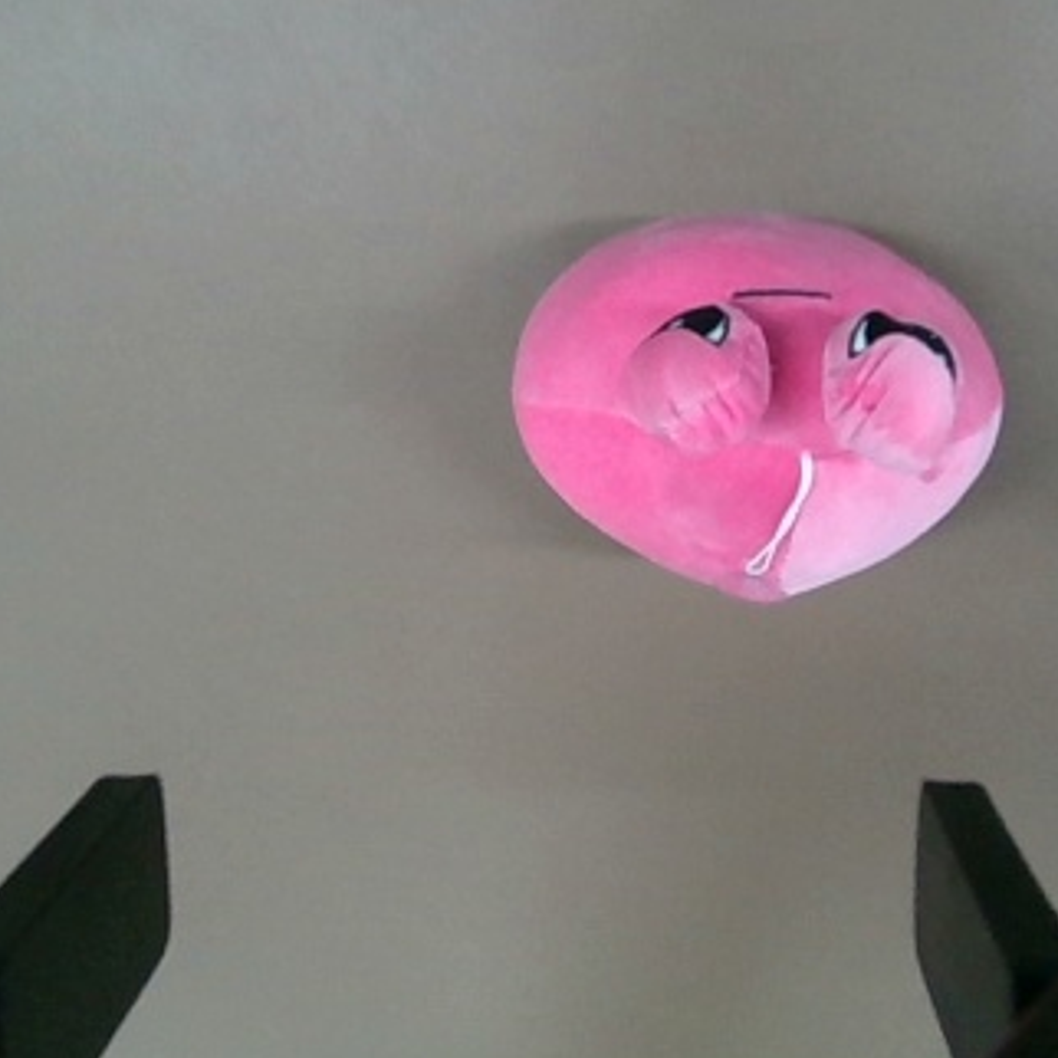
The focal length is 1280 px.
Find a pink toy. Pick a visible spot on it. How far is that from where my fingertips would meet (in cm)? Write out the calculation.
Where the fingertips would meet: at (541, 857), depth ≈ 16.4 cm
Pink toy: at (754, 395), depth ≈ 40.7 cm
Ahead = object depth − fingertip depth = 40.7 − 16.4 = 24.3 cm
Right of the fingertips ≈ 5.3 cm
Down from the fingertips ≈ -5.6 cm
Total distance = √(ahead² + right² + down²) = √(24.3² + 5.3² + (-5.6)²) = 25.5 cm
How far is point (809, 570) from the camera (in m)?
0.475
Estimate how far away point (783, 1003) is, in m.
0.651
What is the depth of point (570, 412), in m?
0.481
